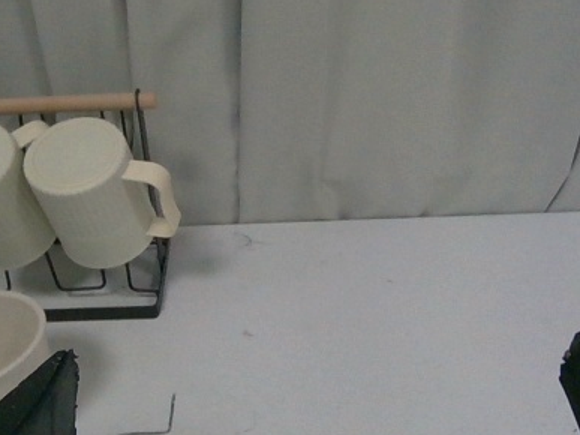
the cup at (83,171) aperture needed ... 0.084 m.
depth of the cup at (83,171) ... 0.415 m.
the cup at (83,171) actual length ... 0.118 m.
